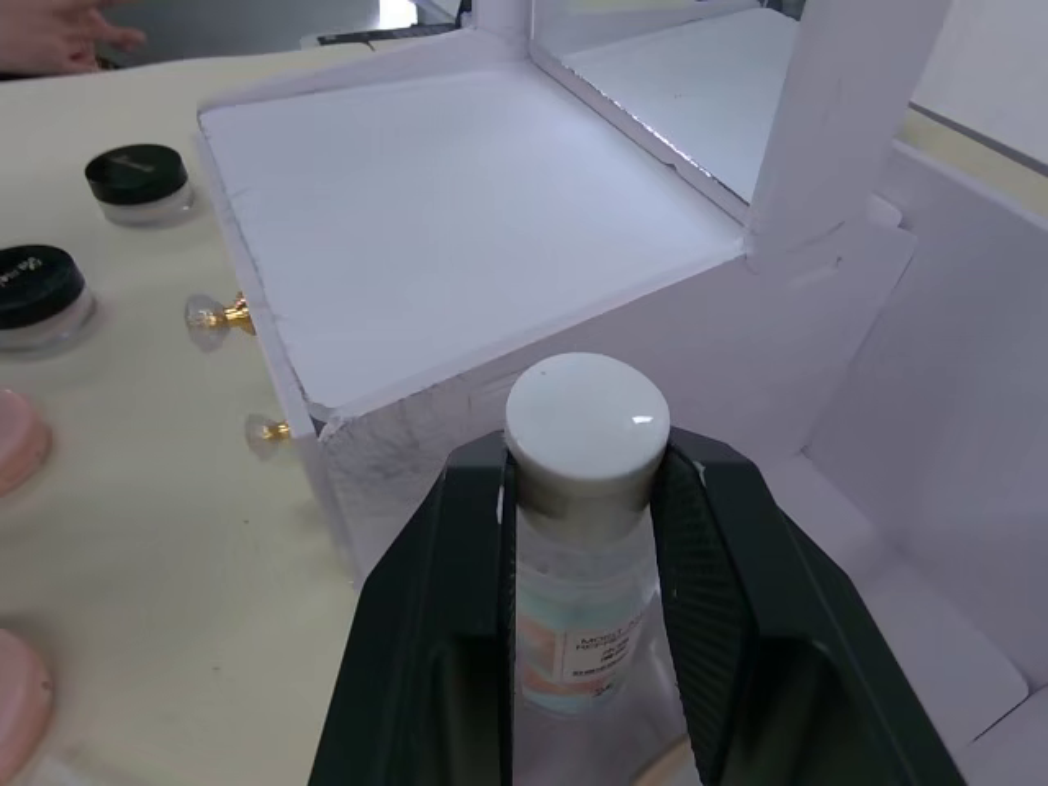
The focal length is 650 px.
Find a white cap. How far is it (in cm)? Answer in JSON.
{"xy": [585, 428], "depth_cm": 9.2}
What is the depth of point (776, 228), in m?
0.15
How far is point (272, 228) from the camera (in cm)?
17.9
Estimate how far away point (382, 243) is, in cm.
17.5
